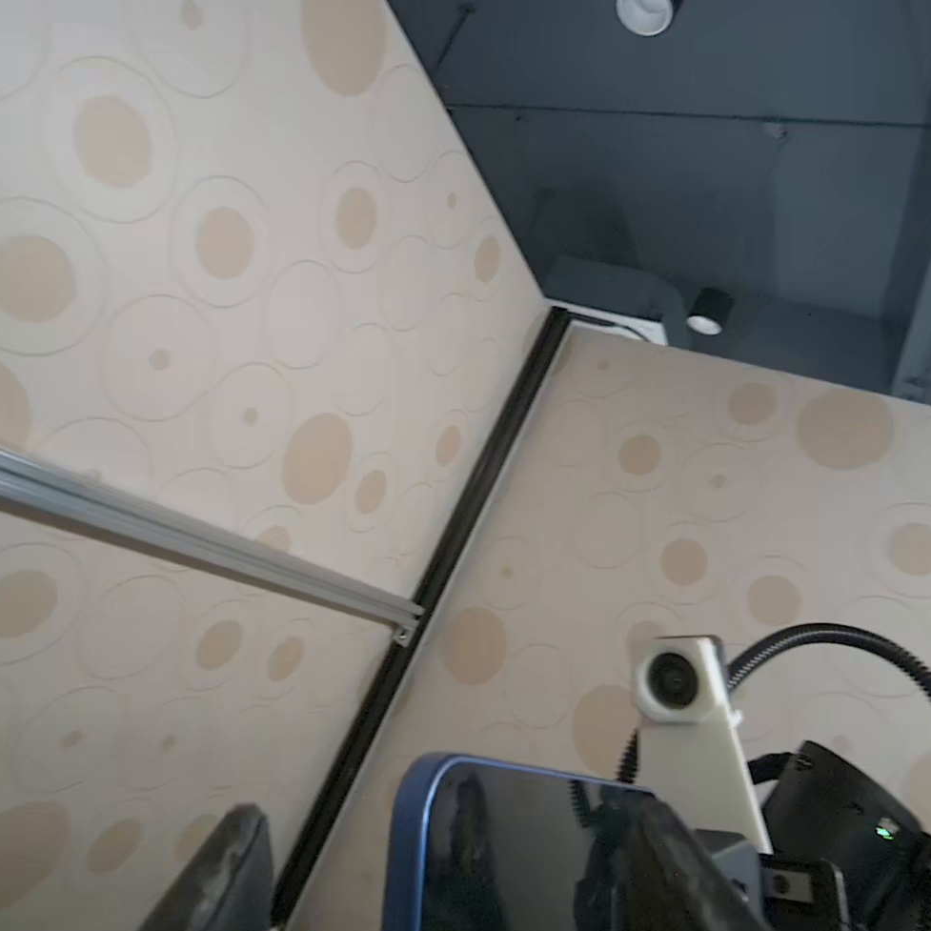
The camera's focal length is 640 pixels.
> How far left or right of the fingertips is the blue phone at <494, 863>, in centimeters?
right: 1.1 centimeters
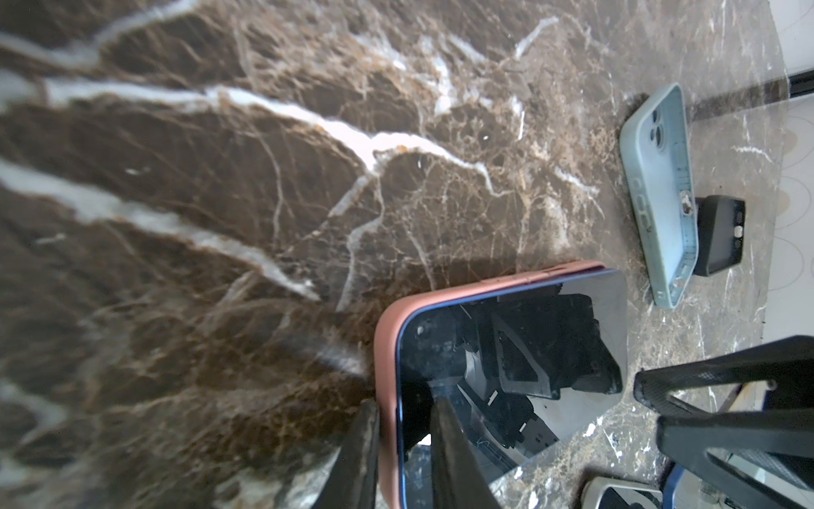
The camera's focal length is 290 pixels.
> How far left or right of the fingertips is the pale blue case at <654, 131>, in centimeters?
right: 18.5 centimeters
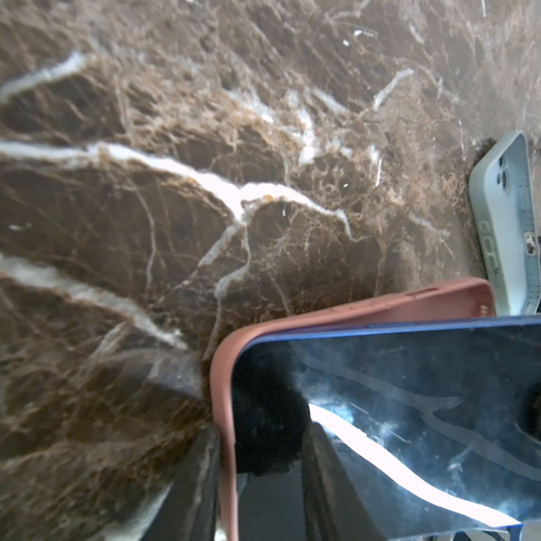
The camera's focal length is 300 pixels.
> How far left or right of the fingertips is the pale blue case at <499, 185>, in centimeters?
right: 18.1 centimeters
